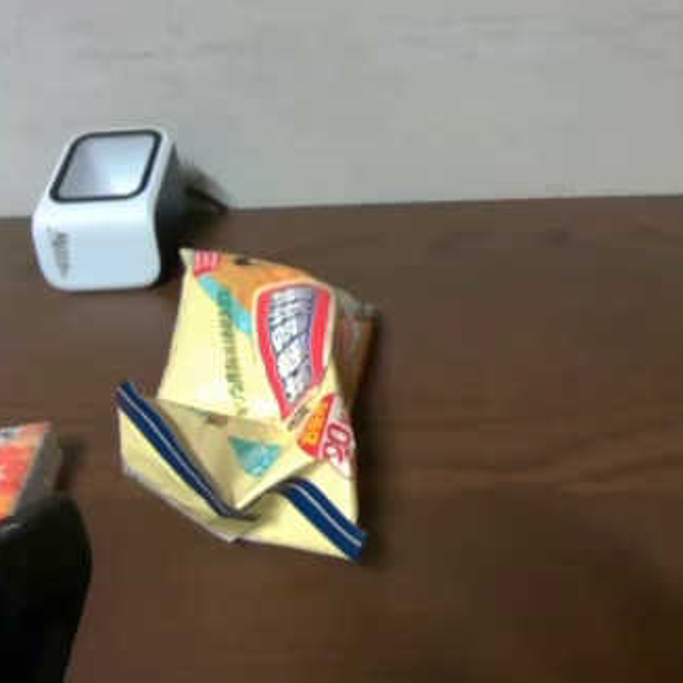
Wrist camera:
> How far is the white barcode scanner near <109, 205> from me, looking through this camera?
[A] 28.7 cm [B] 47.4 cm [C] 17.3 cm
B
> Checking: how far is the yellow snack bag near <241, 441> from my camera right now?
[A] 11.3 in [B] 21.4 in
A
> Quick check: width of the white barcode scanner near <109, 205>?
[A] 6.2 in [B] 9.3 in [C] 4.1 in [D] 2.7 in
C
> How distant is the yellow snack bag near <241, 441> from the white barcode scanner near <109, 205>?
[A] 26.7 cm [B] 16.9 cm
A
